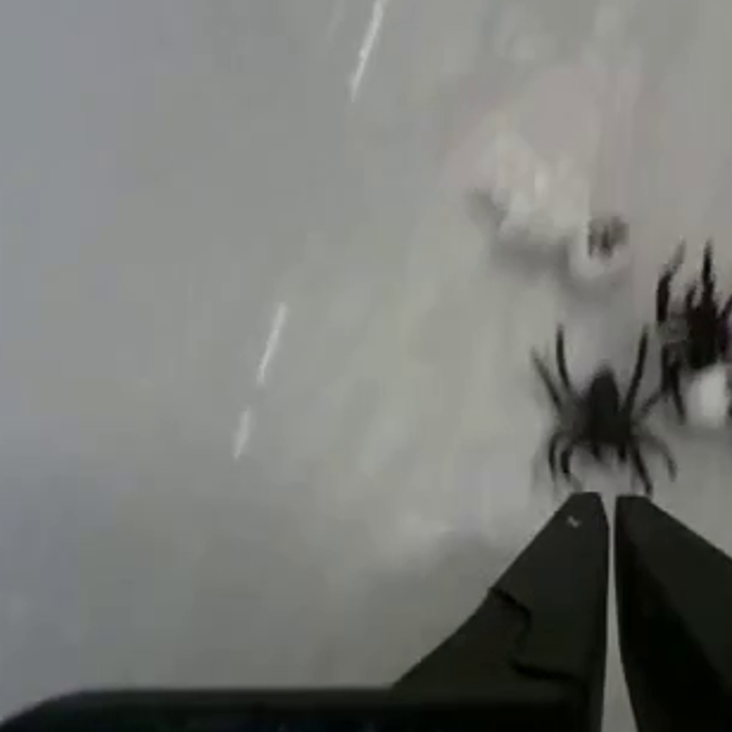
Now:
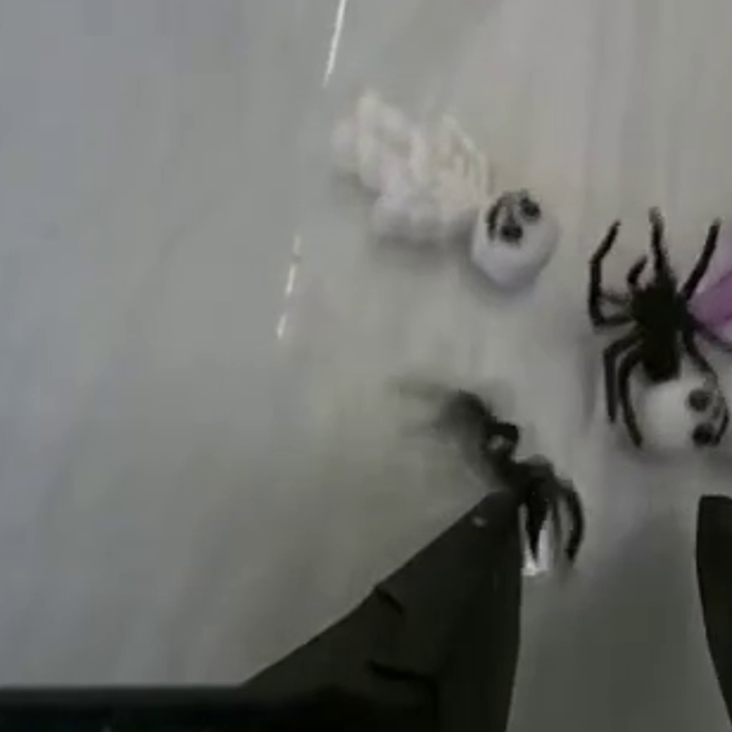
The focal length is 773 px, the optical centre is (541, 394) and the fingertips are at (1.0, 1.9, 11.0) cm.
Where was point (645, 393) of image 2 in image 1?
[690, 382]
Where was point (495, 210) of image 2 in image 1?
[593, 233]
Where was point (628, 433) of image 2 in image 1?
[676, 412]
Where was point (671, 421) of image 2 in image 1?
[710, 400]
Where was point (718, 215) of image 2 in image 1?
out of view
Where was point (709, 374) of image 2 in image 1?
out of view
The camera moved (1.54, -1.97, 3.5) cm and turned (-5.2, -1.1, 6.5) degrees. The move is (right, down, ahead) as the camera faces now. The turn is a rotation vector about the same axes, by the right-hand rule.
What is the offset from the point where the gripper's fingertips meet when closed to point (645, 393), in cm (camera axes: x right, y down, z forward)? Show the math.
Match in image 1: (690, 382)
Lens distortion: small
With the camera's turn undone = (690, 382) rotated by (5.2, 1.1, -6.5) degrees = (700, 294)
Parallax in y = 294 − 393 = -99 px
Pixels from centre = 294 − 394 = -100 px
Depth = (focal length × move down − pixels from centre × move ahead) / parallax = (773 × (-1.97) − (-100) × 3.5) / (-99) = (-1522.81 − (-350)) / (-99) = -1172.81 / (-99) = 11.8 cm
Right of the camera = (x − centre x) × depth / focal length = (645 − 541) × 11.8 / 773 = 1.6 cm
Down from the camera = (y − centre y) × depth / focal length = (393 − 394) × 11.8 / 773 = 0.0 cm
Offset = (right, down, depth) − fingertips = (1.6, 0.0, 11.8) − (1.0, 1.9, 11.0) = (0.6, -1.9, 0.8) cm
Between the fingers? maybe
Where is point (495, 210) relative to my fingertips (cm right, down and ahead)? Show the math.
Match in image 1: (593, 233)
Lens distortion: small
With the camera's turn undone = (593, 233) rotated by (5.2, 1.1, -6.5) degrees = (586, 152)
Parallax in x = 586 − 495 = 91 px
Pixels from centre = 586 − 541 = 45 px
Depth = (focal length × move right − pixels from centre × move ahead) / parallax = (773 × 1.54 − 45 × 3.5) / 91 = (1190.42 − 157.5) / 91 = 1032.92 / 91 = 11.4 cm
Right of the camera = (x − centre x) × depth / focal length = (495 − 541) × 11.4 / 773 = -0.7 cm
Down from the camera = (y − centre y) × depth / focal length = (210 − 394) × 11.4 / 773 = -2.7 cm
Offset = (right, down, depth) − fingertips = (-0.7, -2.7, 11.4) − (1.0, 1.9, 11.0) = (-1.7, -4.6, 0.4) cm
Between the fingers? no
